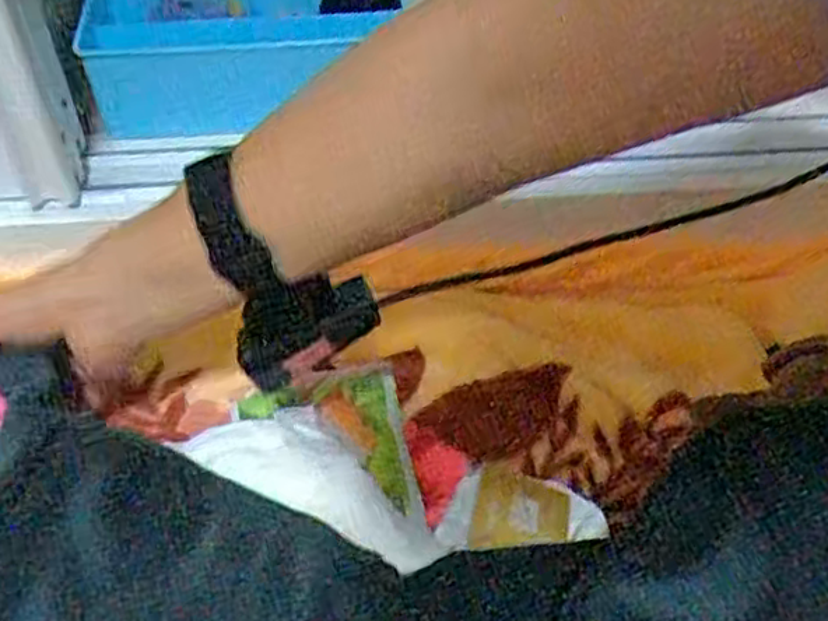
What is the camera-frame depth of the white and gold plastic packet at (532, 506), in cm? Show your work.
Edges: (434, 533), (605, 517)
True size across the view ≈ 9.6 cm
Size in the image = √((605 − 434)² + (533 − 517)²) = 172 px
Focal length ≈ 870 px
Distance = focal length × true size ÷ size in the image = 870 × 9.6 ÷ 172 = 48.6 cm
